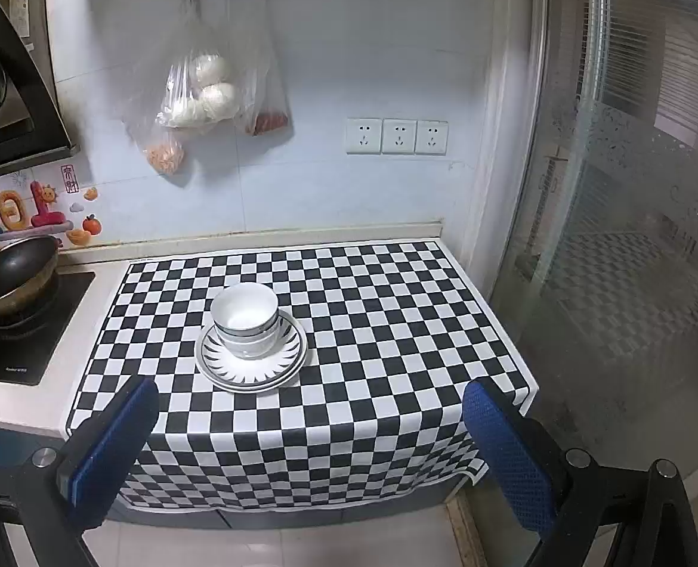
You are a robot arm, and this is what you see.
Input: I'm trying to figure out if point column 404, row 34 or point column 551, row 65 is closer to the camera. Which?
Output: point column 551, row 65
Input: Checking: how far is point column 350, row 201 from my camera right now? Round it.
Output: about 1.05 meters
Input: What depth does the camera see point column 67, row 299 at? Round it.
Output: about 0.82 meters
Input: the depth at point column 222, row 555? Round it.
Output: about 1.02 meters
Input: Please tell me the depth of point column 137, row 49 as seen from the camera. Round it.
Output: about 0.67 meters
Input: How much distance separates the camera from point column 278, row 518? Round it.
Output: about 1.06 meters
Input: Point column 278, row 518 to point column 222, row 555, how far? Round it.
Output: about 0.29 meters
Input: What's the spatial distance between point column 137, row 49 and point column 404, row 34? Round it.
Output: about 0.68 meters
